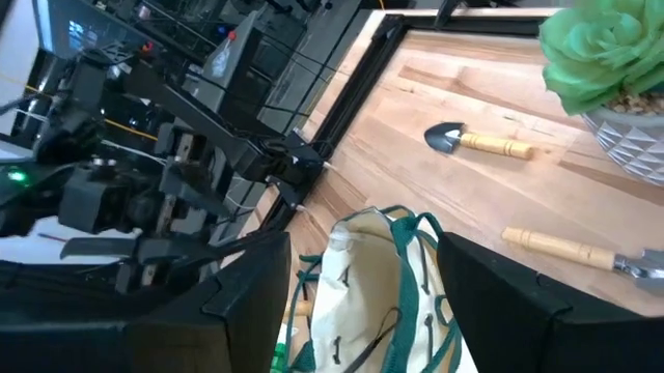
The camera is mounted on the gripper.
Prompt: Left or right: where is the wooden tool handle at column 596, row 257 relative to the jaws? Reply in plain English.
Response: The lateral correction needed for the wooden tool handle at column 596, row 257 is to the right.

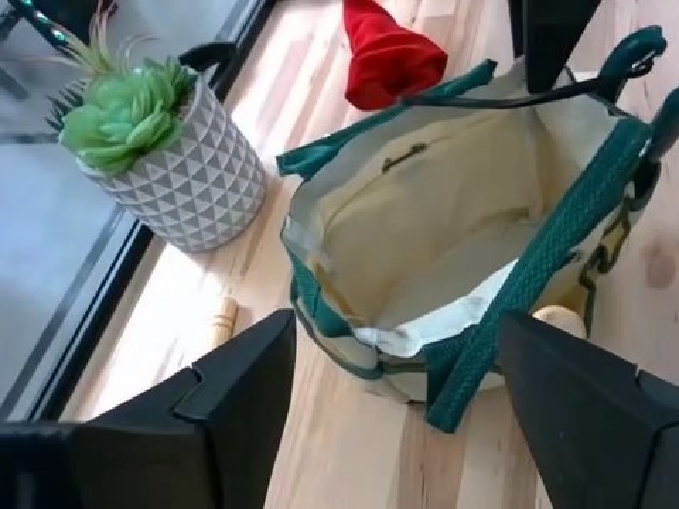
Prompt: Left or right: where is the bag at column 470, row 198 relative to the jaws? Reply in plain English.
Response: The lateral correction needed for the bag at column 470, row 198 is to the right.

